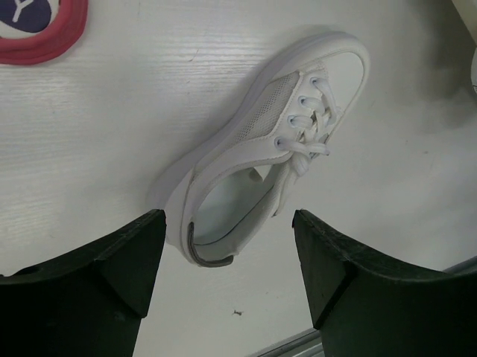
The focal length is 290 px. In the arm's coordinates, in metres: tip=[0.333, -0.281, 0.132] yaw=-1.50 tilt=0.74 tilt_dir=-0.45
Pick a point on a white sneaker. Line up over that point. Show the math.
White sneaker: pixel (231, 184)
Going straight down, the gripper lands at: (201, 190)
Offset right in the picture ≈ 0.047 m
Offset up in the picture ≈ -0.017 m (as if seen from straight overhead; perspective puts the point's pixel above the landing spot)
Picture right, in the arm's axes = (cos(yaw), sin(yaw)) = (cos(-1.50), sin(-1.50)) = (0.071, -0.997)
Picture up, in the arm's axes = (-sin(yaw), cos(yaw)) = (0.997, 0.071)
Move = offset right × picture right + offset up × picture up = 0.047 × (0.071, -0.997) + (-0.017) × (0.997, 0.071) = (-0.014, -0.048) m
Goal = tip + move = (0.333, -0.281) + (-0.014, -0.048) = (0.319, -0.329) m
Length of the move = √((-0.014)² + (-0.048)²) = 0.050 m
Already lined up (within 0.02 m)? 0.050 ≥ 0.02, so no
